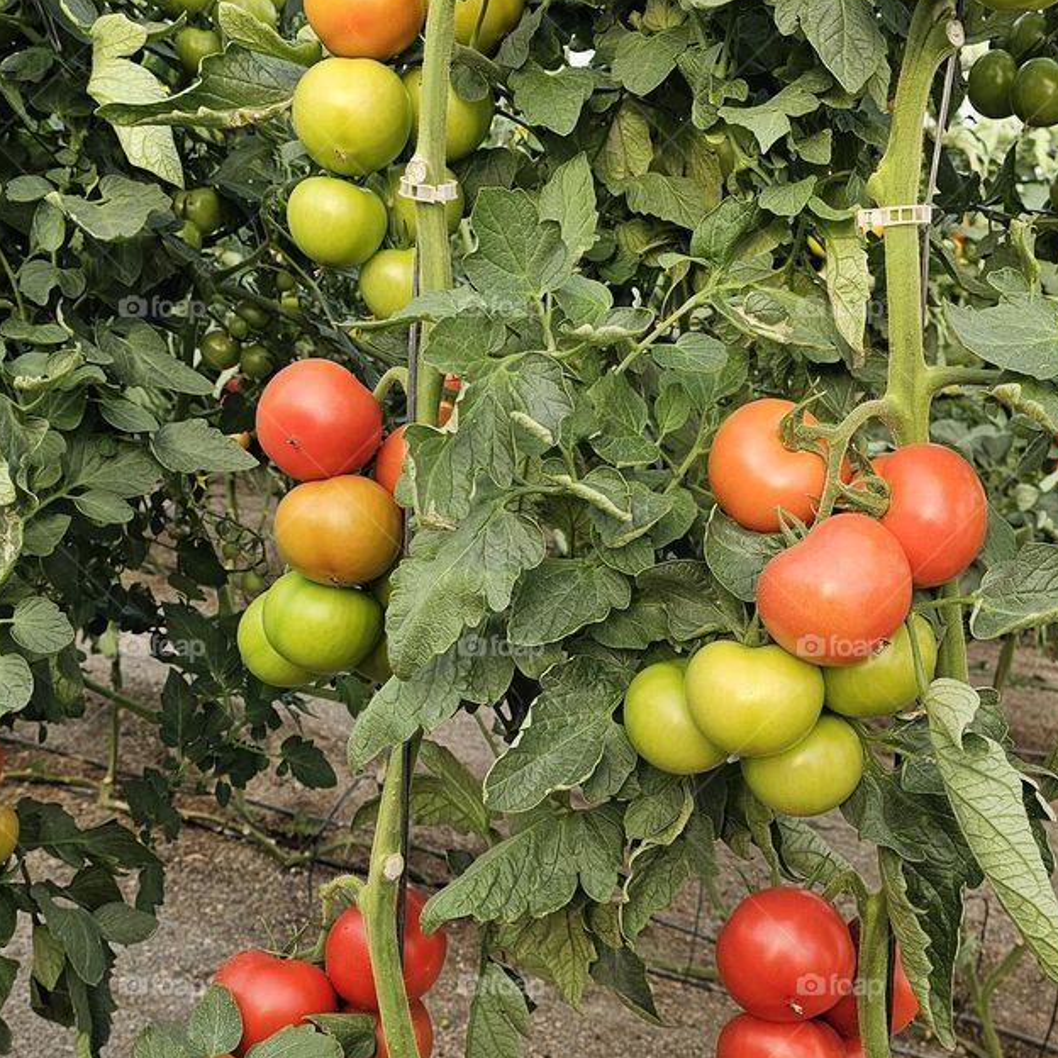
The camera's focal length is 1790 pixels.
Input: What depth would a depth sensor at the camera report for the cluster of tomatoes at 811,616?
Options: 10.2 inches | 14.9 inches | 21.9 inches | 32.1 inches
Output: 32.1 inches
Input: How far is the ripe red tomato at 836,589 from me, looking through this camera?
Options: 65.4 inches | 274.1 inches | 31.9 inches | 133.8 inches
Output: 31.9 inches
Input: How much more distant from the viewpoint is the surface at 523,5 than the green unripe tomato at 751,696?
Options: 9.6 inches | 15.6 inches | 41.7 inches | 25.5 inches
Output: 9.6 inches
Input: I want to know how far the surface at 463,316 is from the camera.
Options: 33.6 inches | 17.2 inches
Output: 33.6 inches
Input: Compute the norm of the vector from the green leaf at 997,826 to the cluster of tomatoes at 811,616.
Options: 16.9 inches | 7.5 inches | 5.0 inches | 11.3 inches
Output: 5.0 inches
